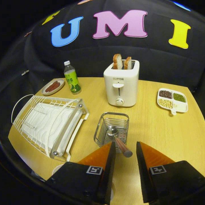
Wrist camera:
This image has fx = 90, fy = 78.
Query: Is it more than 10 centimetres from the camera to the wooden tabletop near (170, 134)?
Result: yep
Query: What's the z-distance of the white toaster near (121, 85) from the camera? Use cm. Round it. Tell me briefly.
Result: Around 30 centimetres.
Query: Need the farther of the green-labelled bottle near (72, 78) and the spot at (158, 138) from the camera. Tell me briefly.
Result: The green-labelled bottle near (72, 78), I'd say.
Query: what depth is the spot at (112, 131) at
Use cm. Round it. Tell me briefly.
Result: It's about 27 centimetres away.
